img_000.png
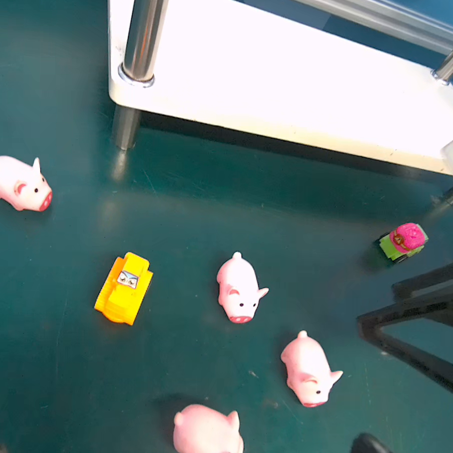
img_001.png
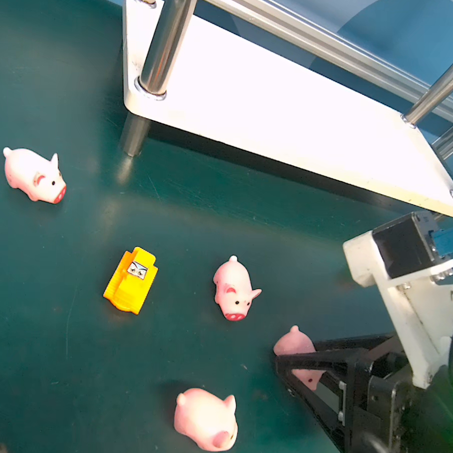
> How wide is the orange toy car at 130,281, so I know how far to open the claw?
~2.8 cm
